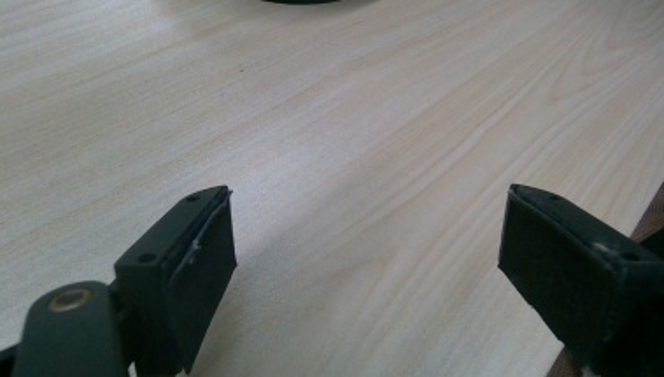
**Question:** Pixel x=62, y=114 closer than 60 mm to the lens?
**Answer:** Nope.

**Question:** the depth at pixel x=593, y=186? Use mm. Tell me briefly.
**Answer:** About 188 mm from the camera.

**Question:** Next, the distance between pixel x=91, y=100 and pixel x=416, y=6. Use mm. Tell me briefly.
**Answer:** approx 168 mm

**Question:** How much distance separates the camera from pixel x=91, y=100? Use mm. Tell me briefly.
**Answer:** About 136 mm.

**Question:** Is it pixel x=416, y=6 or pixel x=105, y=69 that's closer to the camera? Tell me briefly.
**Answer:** Pixel x=105, y=69.

